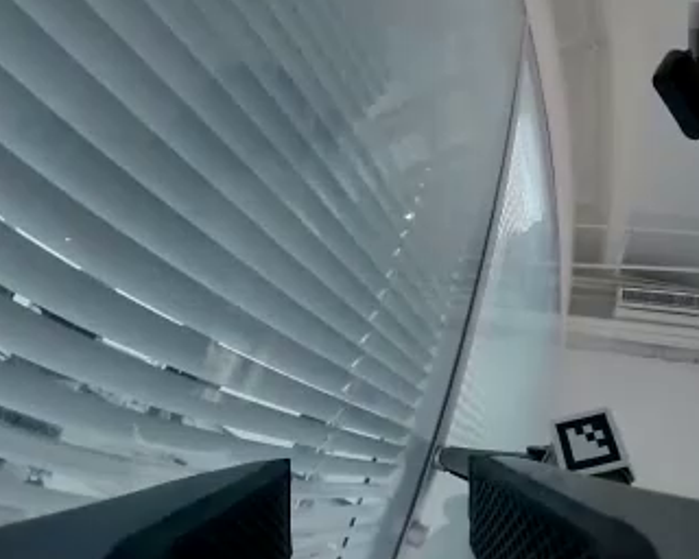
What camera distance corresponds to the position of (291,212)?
178mm

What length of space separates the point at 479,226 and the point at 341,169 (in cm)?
26.9

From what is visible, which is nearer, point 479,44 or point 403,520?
point 403,520

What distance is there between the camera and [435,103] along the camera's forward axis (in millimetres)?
305

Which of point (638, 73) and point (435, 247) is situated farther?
point (638, 73)

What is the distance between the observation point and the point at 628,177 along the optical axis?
5.947ft

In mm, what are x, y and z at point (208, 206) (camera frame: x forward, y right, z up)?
(140, -62, 33)

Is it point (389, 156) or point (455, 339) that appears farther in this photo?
point (455, 339)

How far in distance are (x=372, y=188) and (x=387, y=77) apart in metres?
0.095

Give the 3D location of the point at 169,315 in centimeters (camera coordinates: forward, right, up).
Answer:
(12.9, -7.5, -1.4)

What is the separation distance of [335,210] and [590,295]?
354.1 cm

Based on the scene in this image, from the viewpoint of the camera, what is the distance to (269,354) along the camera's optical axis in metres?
0.173

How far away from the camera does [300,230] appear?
0.184 metres

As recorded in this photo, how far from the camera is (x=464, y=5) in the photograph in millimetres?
364

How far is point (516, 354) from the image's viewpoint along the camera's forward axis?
70.4 centimetres

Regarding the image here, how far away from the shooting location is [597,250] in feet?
8.307

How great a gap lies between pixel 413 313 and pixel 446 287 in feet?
0.228

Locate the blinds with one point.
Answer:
(75, 140)
